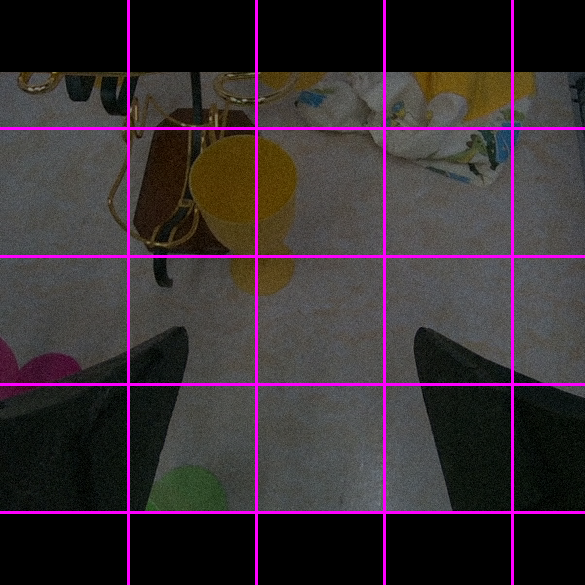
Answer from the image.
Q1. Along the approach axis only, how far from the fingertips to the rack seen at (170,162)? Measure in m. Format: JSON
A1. {"estimate_m": 0.343}

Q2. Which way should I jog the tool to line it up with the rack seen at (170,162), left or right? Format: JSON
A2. {"estimate": "left"}

